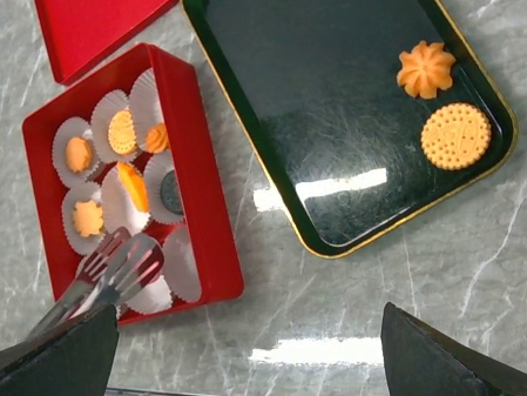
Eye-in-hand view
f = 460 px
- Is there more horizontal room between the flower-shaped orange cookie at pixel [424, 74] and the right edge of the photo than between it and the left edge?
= no
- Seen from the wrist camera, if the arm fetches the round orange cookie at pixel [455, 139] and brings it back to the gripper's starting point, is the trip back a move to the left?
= yes
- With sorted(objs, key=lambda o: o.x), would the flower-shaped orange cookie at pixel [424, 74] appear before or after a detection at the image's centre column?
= after
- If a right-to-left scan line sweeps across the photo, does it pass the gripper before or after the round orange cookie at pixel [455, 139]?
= after
